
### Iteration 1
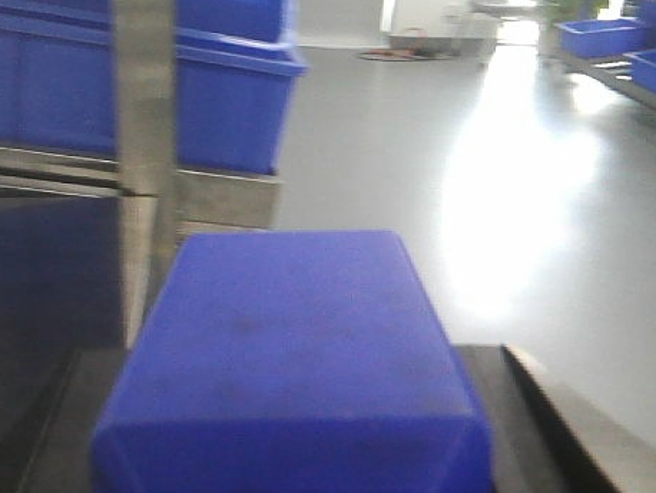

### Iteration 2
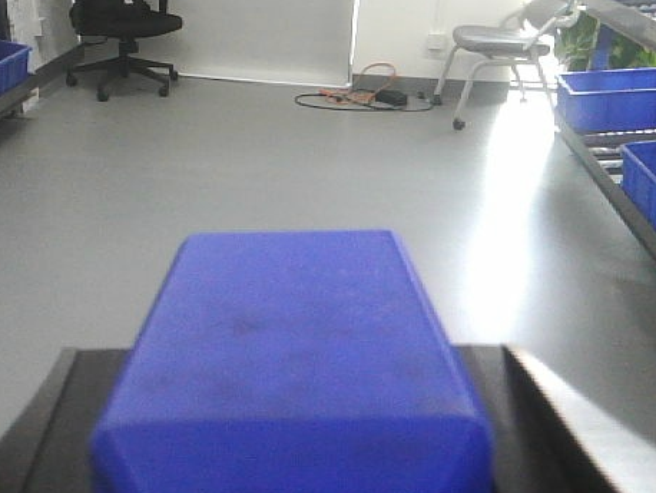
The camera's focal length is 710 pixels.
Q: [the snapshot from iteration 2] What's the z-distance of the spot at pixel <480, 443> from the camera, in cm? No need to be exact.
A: 7
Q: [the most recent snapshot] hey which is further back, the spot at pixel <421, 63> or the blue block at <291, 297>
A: spot at pixel <421, 63>
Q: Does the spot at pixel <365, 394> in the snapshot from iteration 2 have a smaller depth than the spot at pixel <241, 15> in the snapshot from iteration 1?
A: yep
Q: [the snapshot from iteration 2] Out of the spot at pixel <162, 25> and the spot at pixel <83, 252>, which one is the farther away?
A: spot at pixel <162, 25>
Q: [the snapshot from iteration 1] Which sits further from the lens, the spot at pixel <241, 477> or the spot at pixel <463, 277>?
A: spot at pixel <463, 277>
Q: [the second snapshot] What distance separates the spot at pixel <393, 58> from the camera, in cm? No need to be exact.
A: 374
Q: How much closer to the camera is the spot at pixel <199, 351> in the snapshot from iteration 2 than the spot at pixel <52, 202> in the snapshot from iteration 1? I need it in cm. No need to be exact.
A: 69
